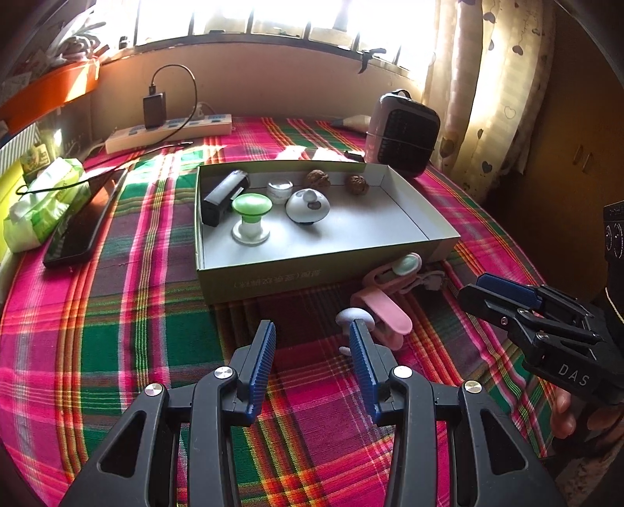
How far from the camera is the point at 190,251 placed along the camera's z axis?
0.18 m

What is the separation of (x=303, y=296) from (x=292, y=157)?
0.24m

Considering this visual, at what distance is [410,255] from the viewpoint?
6.89 inches

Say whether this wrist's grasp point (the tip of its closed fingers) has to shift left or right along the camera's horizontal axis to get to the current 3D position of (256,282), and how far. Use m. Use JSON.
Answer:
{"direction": "left", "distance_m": 0.035}

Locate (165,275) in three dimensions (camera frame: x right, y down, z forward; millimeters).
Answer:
(-112, 8, 160)

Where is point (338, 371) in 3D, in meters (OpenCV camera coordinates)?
(0.017, 0.067, 0.140)

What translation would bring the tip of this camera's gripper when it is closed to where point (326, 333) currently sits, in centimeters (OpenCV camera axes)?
(1.0, 1.1, 2.7)

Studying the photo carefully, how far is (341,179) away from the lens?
11.17 inches

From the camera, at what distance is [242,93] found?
44.3 centimetres

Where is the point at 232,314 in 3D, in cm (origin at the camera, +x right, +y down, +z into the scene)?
(-5.3, 3.3, 15.2)

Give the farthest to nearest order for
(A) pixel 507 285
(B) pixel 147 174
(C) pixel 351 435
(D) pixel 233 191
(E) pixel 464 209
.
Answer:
(E) pixel 464 209
(B) pixel 147 174
(D) pixel 233 191
(A) pixel 507 285
(C) pixel 351 435

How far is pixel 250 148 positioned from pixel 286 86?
0.29 m

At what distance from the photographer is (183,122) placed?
339mm

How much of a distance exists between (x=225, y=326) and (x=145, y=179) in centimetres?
23.7

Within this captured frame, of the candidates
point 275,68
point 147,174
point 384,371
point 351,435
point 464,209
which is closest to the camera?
point 384,371

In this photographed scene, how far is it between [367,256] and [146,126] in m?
0.44

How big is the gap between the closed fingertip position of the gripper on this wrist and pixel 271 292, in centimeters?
4.6

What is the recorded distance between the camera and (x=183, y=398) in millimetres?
66

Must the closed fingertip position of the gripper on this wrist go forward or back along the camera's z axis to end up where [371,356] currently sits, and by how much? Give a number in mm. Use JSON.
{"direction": "back", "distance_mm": 42}

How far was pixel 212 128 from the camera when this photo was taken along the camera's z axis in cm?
34.7

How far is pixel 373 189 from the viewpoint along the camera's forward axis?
303 millimetres

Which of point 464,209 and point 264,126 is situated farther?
point 264,126

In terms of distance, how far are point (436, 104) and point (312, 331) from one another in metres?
0.63

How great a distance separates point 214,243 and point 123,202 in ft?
0.47

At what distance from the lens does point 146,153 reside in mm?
291

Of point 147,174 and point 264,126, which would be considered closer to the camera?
point 147,174

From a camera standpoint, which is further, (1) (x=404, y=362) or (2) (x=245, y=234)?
(2) (x=245, y=234)
